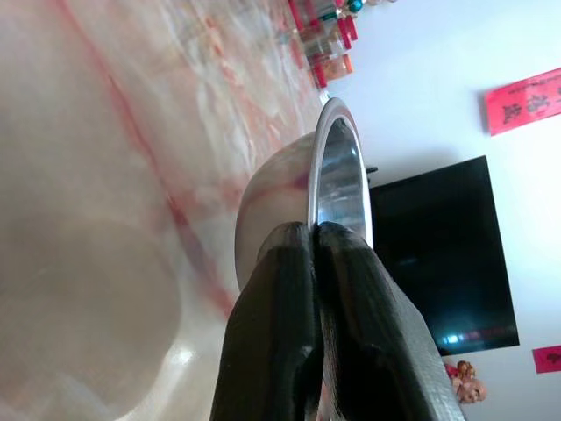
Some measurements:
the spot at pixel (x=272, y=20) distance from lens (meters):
0.570
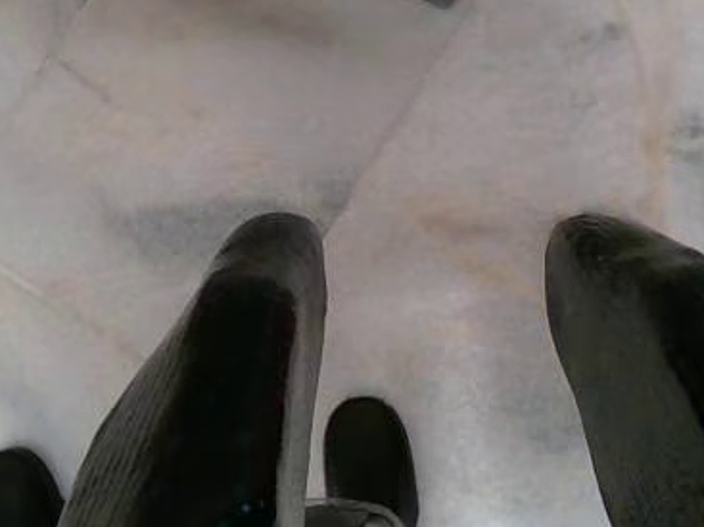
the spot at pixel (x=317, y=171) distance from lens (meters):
0.690
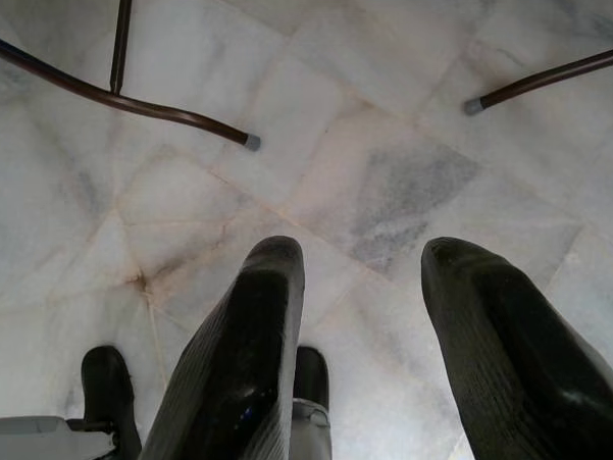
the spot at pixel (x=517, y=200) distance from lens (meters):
0.682
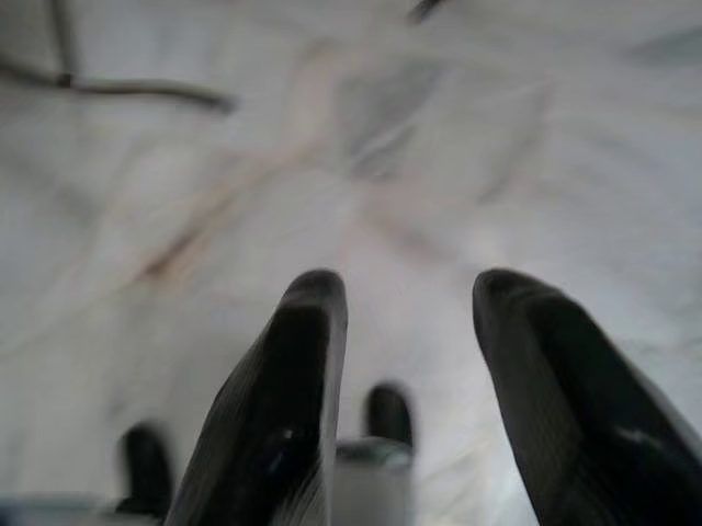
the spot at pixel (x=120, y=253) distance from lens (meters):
0.751
